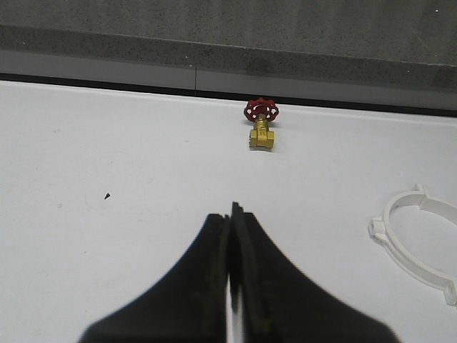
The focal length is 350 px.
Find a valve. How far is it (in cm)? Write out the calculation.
Location: (260, 111)
Edges: (258, 146), (262, 98)
Span in pixels = √((262 - 258)² + (146 - 98)²) = 48 px
Real span ≈ 7.2 cm
Distance = focal length × real span / span in pixels = 350 × 7.2 / 48 = 52.5 cm
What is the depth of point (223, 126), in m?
0.538
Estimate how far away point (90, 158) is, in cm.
46.4
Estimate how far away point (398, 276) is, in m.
0.371
